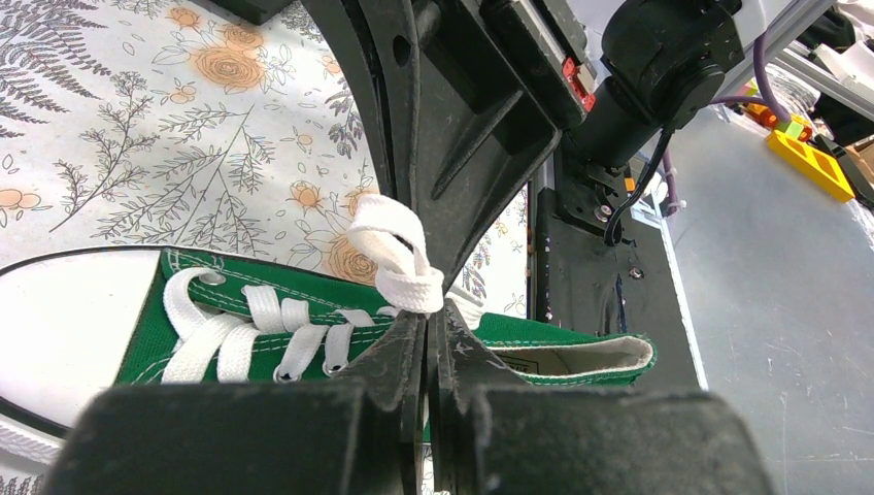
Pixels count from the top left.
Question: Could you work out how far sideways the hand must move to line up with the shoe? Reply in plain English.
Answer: Close to 0.107 metres to the left.

